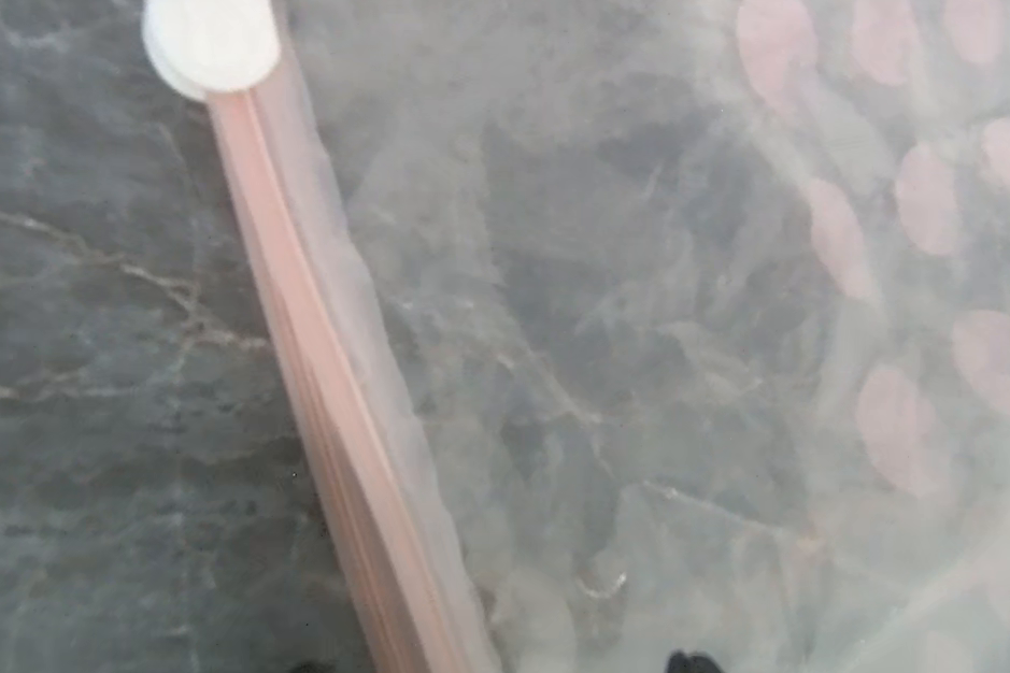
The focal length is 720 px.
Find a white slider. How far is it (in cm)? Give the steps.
Pixel: (212, 27)
Edges: (143, 40), (271, 7)
Apparent span = √((271 − 143)² + (40 − 7)²) = 132 px
Actual span ≈ 1.6 cm
Depth = focal length × actual span ÷ apparent span = 720 × 1.6 ÷ 132 = 8.7 cm
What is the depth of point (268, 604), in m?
0.096
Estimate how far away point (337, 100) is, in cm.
10.3
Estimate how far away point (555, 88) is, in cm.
12.1
